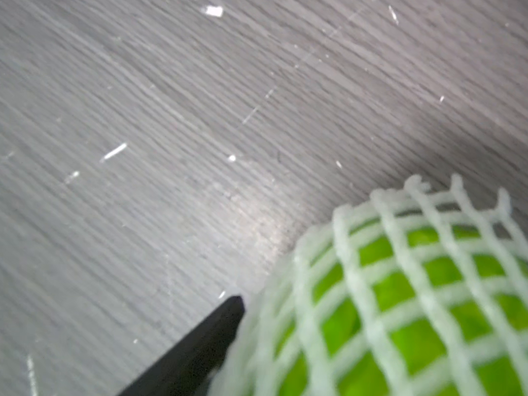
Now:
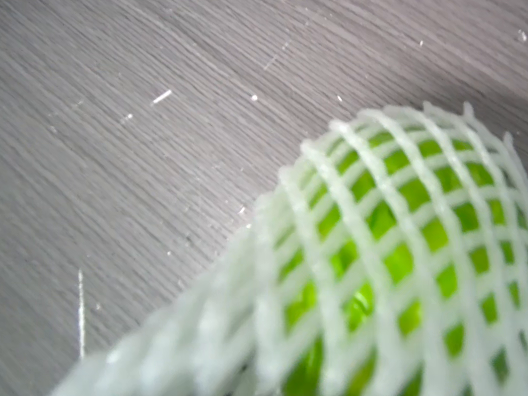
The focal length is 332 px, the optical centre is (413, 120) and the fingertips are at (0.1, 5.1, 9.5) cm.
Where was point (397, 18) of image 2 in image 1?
[411, 65]
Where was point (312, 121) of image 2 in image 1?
[304, 191]
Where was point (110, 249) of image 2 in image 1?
[64, 334]
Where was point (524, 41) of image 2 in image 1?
out of view
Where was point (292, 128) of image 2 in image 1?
[280, 199]
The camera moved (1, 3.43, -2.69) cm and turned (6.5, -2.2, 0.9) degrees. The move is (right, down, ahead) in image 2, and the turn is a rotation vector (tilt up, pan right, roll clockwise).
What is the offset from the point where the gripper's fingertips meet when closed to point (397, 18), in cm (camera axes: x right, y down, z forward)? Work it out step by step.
Same point in image 1: (411, 65)
Lens distortion: small
Without the rotation = (411, 65) rotated by (-6.5, 2.2, -0.9) degrees = (423, 103)
Shift in y = 103 - 18 = 85 px
Pixels from centre = 103 - 120 = -17 px
Depth = (focal length × move down - pixels from centre × move ahead) / shift = (332 × 3.43 - (-17) × (-2.69)) / 85 = (1138.76 - 45.73) / 85 = 1093.03 / 85 = 12.9 cm
Right of the camera ≈ -0.6 cm
Down from the camera ≈ -3.7 cm
From the fingertips = (right, down, depth) - fingertips = (-0.6, -3.7, 12.9) - (0.1, 5.1, 9.5) = (-0.7, -8.8, 3.4) cm
Between the fingers? no
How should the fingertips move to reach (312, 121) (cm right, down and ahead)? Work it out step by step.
Same point in image 1: (304, 191)
Lens distortion: small
Without the rotation = (304, 191) rotated by (-6.5, 2.2, -0.9) degrees = (316, 232)
Shift in y = 232 - 121 = 111 px
Pixels from centre = 232 - 120 = 112 px
Depth = (focal length × move down - pixels from centre × move ahead) / shift = (332 × 3.43 - 112 × (-2.69)) / 111 = (1138.76 - (-301.28)) / 111 = 1440.04 / 111 = 13.0 cm
Right of the camera = (x - centre x) × depth / focal length = (312 - 413) × 13.0 / 332 = -4.0 cm
Down from the camera = (y - centre y) × depth / focal length = (121 - 120) × 13.0 / 332 = 0.0 cm
From the fingertips = (right, down, depth) - fingertips = (-4.0, 0.0, 13.0) - (0.1, 5.1, 9.5) = (-4.1, -5.1, 3.5) cm
Between the fingers? no
